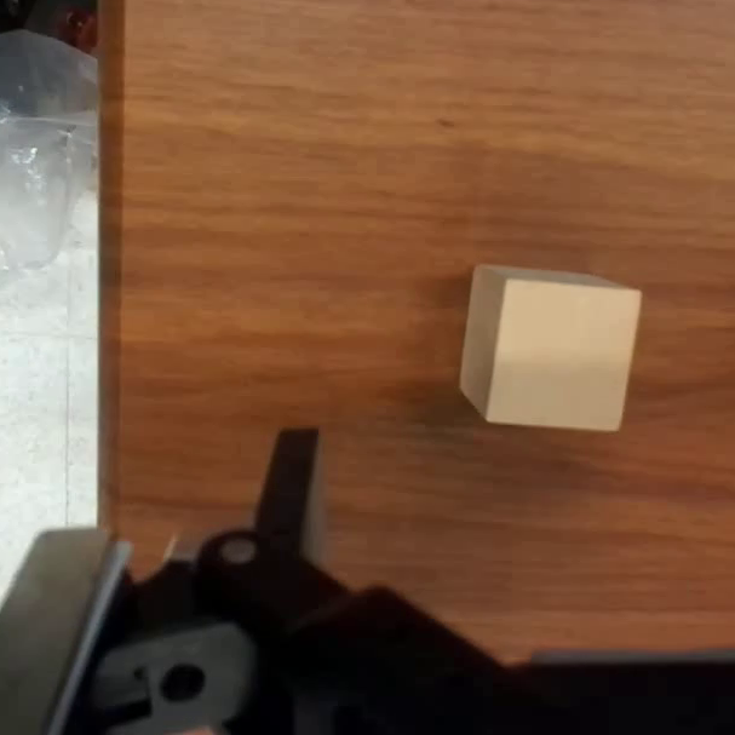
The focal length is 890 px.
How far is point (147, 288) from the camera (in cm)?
20.2
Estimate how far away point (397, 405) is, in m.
0.21
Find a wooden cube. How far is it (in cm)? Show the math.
Location: (552, 319)
Endpoints: (539, 425), (558, 273)
Size in pixels = sqrt((558 - 539)^2 + (425 - 273)^2) = 153 px
Actual size ≈ 3.2 cm
Distance = focal length * actual size / size in pixels = 890 * 3.2 / 153 = 18.6 cm
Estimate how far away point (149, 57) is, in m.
0.19
